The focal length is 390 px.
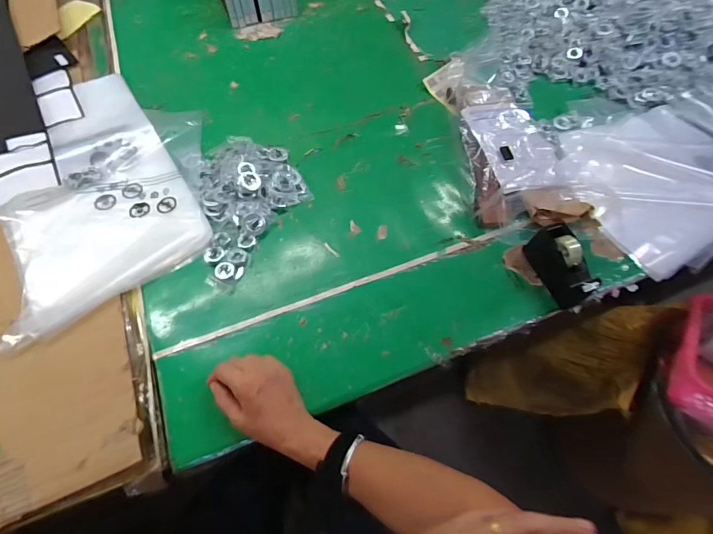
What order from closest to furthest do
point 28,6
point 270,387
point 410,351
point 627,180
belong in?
point 270,387
point 410,351
point 627,180
point 28,6

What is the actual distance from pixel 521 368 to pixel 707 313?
351mm

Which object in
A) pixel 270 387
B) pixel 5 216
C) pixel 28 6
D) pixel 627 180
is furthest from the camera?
pixel 28 6

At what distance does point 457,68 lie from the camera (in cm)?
76.4

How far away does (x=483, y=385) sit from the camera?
40.89 inches

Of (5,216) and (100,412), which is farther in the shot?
(5,216)

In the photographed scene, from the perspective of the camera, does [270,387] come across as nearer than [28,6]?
Yes

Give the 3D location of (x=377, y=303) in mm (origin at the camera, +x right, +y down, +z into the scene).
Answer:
(31, 54, 570)

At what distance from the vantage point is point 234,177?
0.641m

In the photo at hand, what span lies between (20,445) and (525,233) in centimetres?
73.0

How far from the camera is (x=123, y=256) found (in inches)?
23.57

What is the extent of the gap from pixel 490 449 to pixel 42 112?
1276 mm

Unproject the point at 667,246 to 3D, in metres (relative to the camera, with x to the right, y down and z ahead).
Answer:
(0.488, -0.033, 0.610)

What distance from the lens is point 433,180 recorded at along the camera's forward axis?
0.677 m

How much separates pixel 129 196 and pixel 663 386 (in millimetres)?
949

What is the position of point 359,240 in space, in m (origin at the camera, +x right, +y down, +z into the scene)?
(0.005, -0.042, 0.627)

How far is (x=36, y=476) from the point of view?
44.8cm

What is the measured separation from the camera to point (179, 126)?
2.422ft

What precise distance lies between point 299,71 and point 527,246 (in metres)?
0.586

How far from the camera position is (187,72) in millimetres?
823

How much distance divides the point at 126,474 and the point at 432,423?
0.753 m

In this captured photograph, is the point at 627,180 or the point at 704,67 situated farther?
the point at 704,67

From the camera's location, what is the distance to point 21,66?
0.768 m
